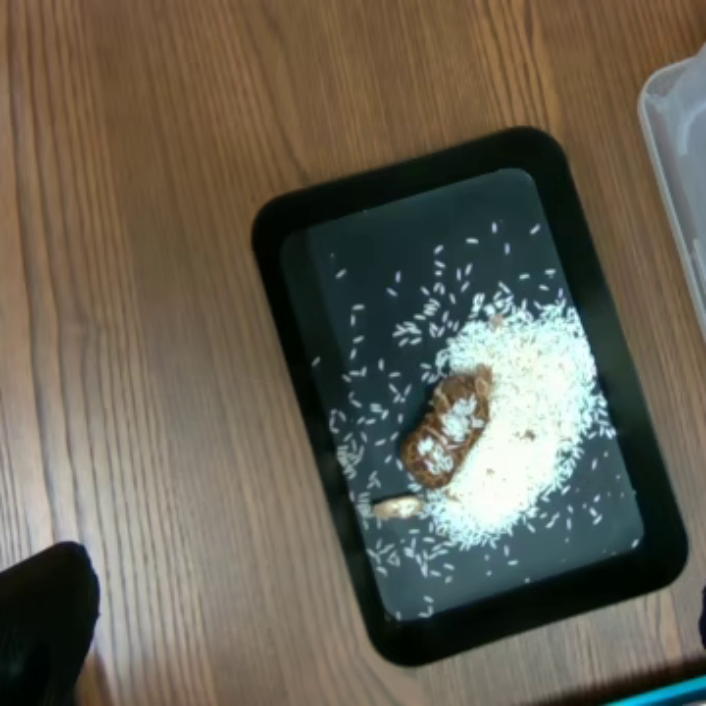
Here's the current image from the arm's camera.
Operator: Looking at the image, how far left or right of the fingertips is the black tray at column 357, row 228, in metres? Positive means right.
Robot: -0.028
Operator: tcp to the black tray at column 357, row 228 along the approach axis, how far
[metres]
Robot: 0.320
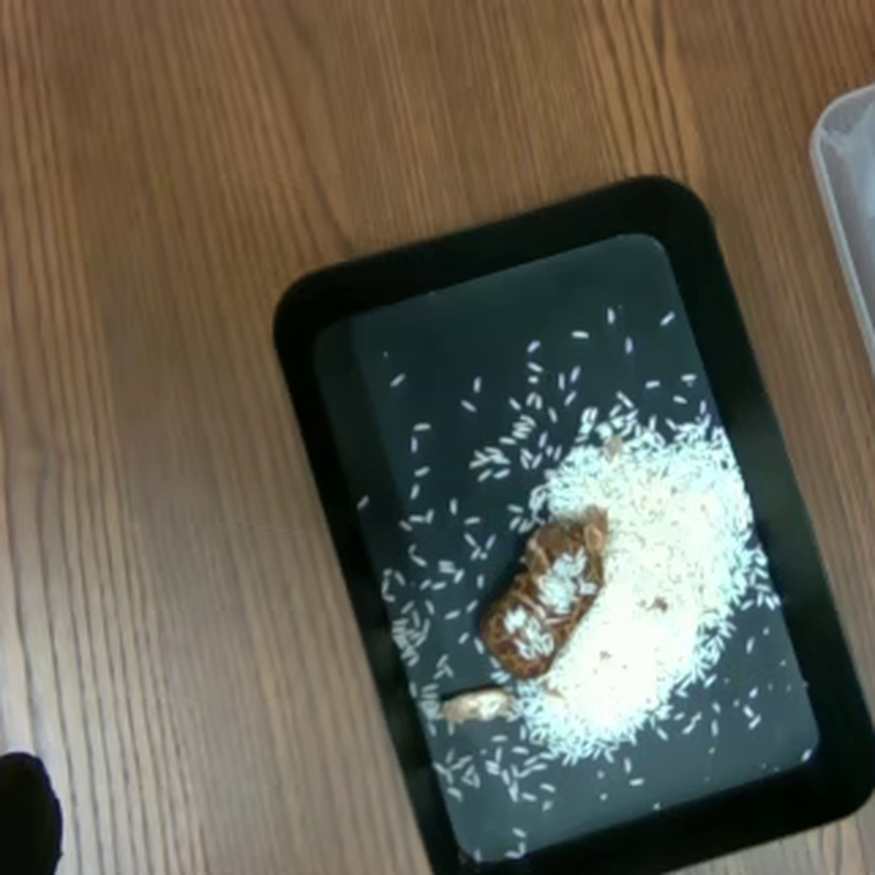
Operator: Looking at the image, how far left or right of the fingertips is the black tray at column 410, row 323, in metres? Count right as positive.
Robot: -0.033
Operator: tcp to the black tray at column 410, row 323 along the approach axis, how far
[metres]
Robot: 0.319
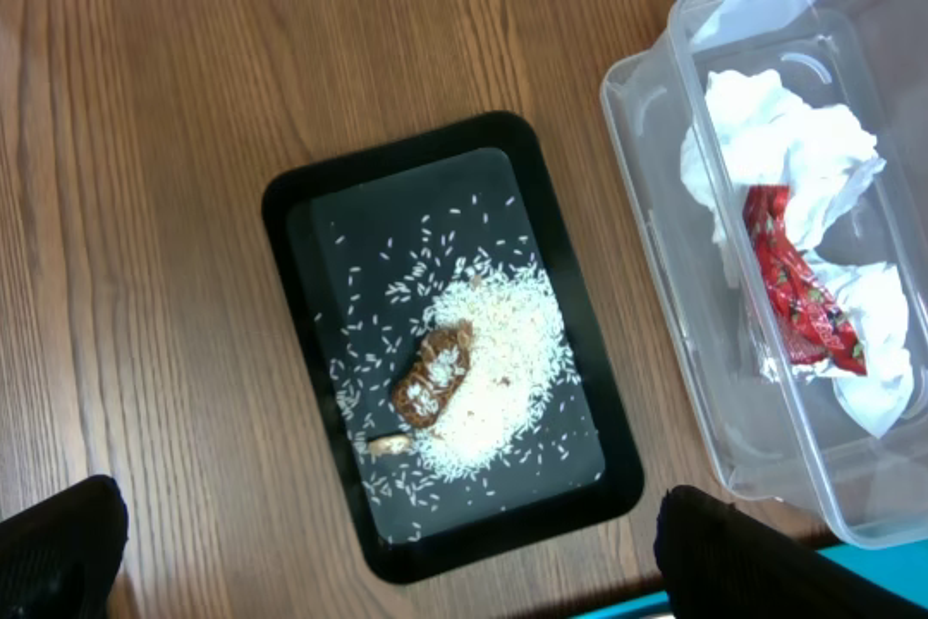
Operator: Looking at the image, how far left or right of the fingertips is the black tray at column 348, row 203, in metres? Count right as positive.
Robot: -0.033
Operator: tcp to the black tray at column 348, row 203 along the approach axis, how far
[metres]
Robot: 0.319
